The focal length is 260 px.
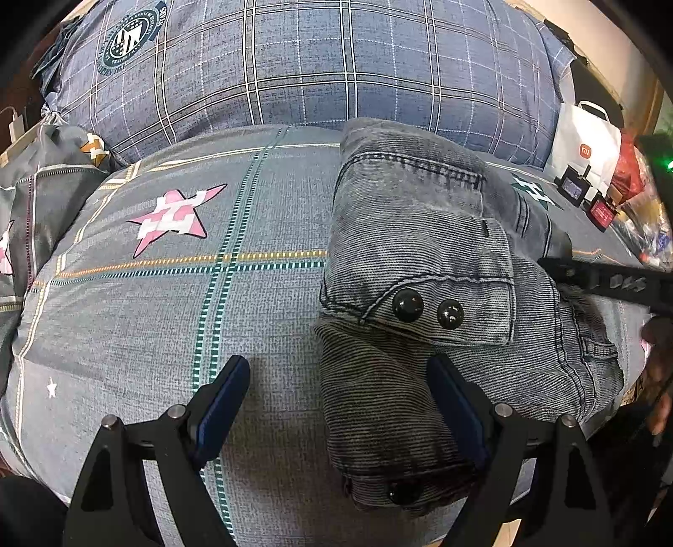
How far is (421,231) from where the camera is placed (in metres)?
0.117

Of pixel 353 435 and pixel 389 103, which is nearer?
pixel 353 435

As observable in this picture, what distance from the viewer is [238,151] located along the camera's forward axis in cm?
28.1

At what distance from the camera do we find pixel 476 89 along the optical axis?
1.072ft

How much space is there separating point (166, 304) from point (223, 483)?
11.3cm

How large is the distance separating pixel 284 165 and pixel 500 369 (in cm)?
26.0

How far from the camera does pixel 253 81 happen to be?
293 millimetres

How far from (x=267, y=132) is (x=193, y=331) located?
330mm

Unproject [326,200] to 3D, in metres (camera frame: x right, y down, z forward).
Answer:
(-0.007, -0.075, 0.209)

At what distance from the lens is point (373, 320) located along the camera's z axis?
10.4 centimetres

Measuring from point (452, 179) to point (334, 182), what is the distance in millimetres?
117

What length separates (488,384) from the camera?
0.315 feet

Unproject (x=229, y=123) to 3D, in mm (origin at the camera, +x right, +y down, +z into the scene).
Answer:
(-173, -271, 333)

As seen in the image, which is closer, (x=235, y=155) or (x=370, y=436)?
(x=370, y=436)

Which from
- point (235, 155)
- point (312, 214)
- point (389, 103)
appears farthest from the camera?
point (389, 103)

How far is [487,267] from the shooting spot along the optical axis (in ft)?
0.363

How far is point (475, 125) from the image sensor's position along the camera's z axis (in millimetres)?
379

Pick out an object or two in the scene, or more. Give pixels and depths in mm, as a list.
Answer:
- bed (176, 303): 143 mm
